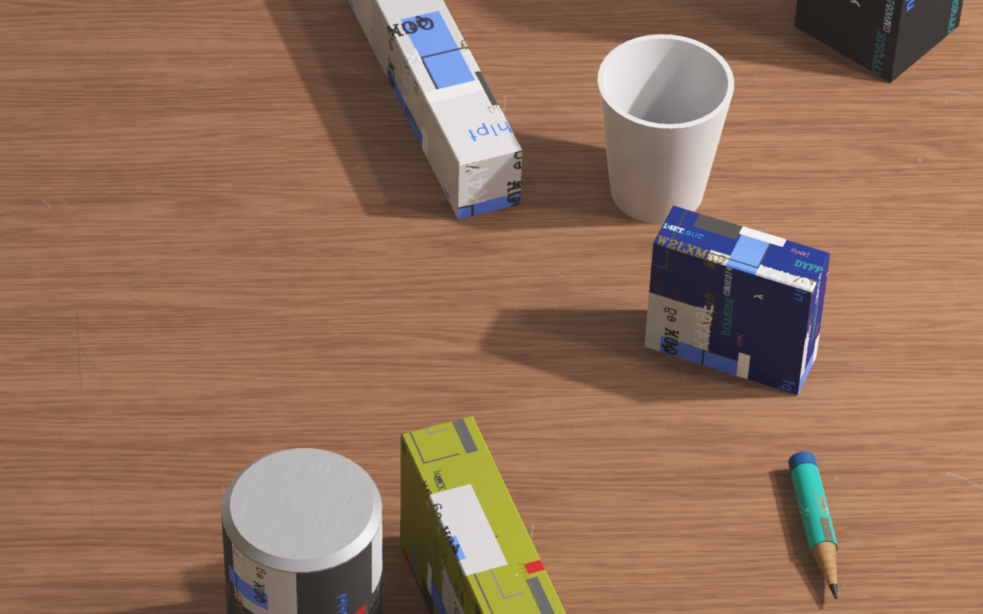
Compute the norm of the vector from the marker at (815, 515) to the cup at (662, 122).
about 0.27 meters
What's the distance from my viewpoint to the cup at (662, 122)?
about 1.87 meters
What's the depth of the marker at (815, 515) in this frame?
about 1.70 meters
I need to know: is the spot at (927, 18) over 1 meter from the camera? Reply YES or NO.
YES
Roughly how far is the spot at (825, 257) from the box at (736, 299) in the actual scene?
about 0.05 meters
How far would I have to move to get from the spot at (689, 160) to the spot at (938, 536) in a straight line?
about 0.25 meters
